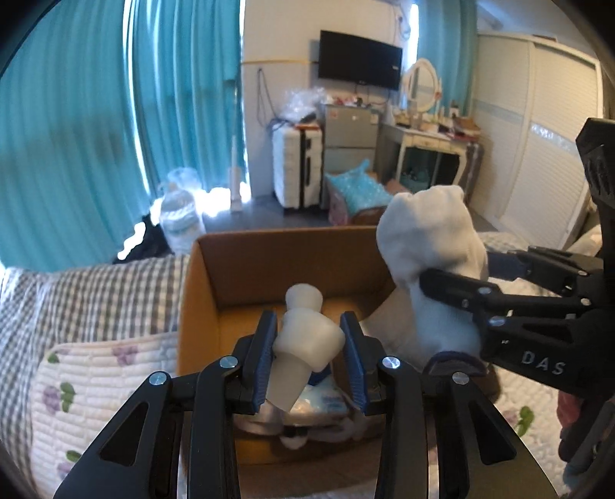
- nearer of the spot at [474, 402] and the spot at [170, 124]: The spot at [474, 402]
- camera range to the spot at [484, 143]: 1.6 metres
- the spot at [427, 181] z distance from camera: 1.7 metres
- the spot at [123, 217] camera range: 1.3 metres
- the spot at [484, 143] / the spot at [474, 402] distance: 2.6 metres
